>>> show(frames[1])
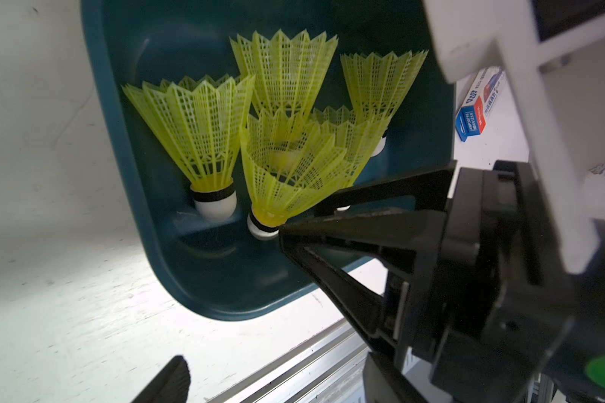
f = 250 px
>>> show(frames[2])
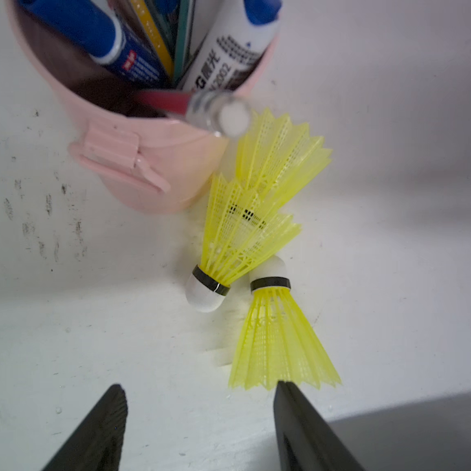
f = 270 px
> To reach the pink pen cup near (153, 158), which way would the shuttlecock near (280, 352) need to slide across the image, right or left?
left
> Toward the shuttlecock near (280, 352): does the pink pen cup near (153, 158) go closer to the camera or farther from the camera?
farther
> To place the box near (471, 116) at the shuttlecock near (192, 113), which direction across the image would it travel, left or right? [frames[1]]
left
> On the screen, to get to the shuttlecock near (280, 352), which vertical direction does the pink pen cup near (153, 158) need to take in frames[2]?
down
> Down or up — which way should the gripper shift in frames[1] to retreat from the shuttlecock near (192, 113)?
down
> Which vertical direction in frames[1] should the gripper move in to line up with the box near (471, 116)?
up
